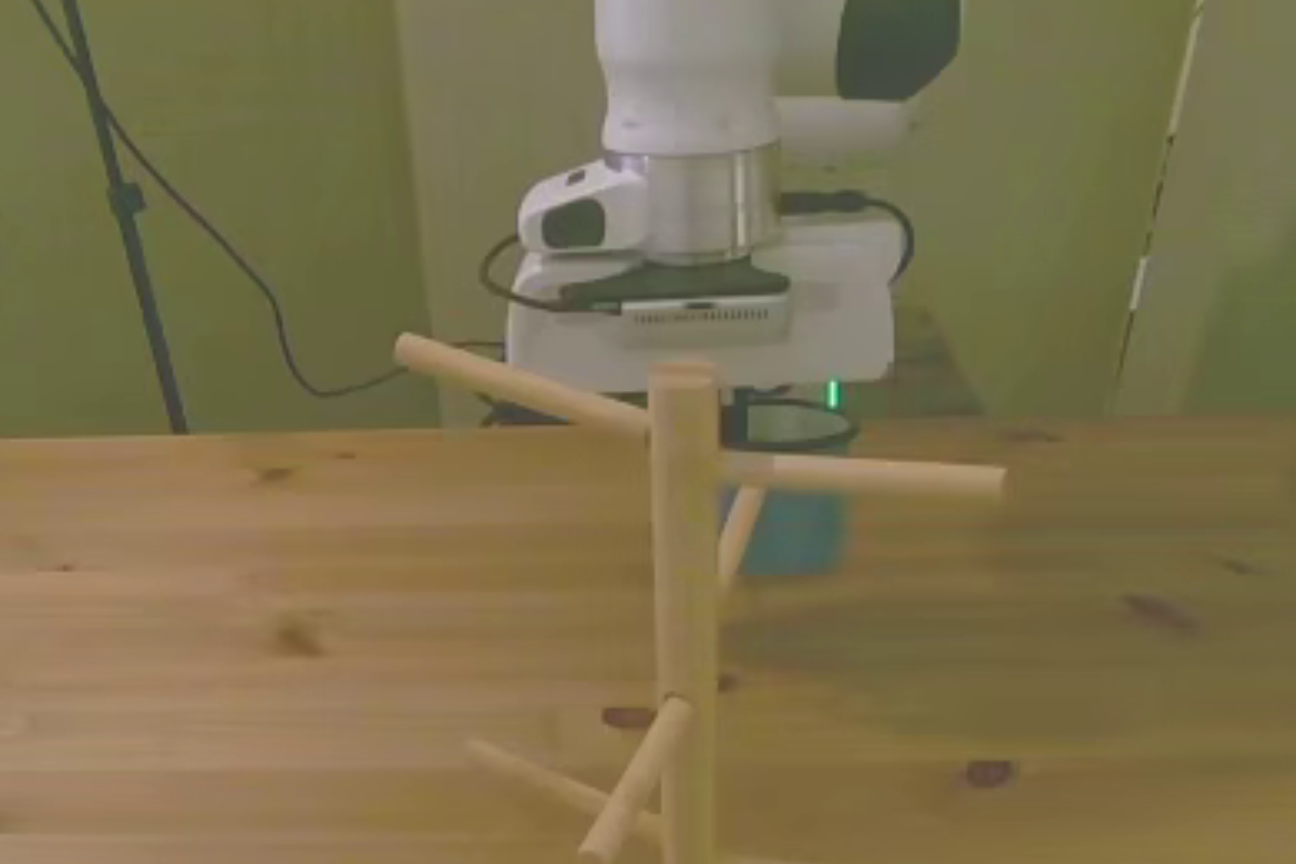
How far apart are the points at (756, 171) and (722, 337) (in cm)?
8.8
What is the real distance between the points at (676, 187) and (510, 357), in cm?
12.6
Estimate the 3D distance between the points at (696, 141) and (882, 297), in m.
0.128
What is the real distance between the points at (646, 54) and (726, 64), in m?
0.036
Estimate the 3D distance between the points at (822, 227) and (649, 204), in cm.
9.5
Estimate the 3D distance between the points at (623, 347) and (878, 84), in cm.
18.3
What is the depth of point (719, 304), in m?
0.659
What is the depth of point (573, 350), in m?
0.672
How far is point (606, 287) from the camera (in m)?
0.658
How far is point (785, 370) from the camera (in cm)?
67.1
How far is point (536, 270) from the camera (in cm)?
64.6
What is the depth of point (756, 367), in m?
0.670
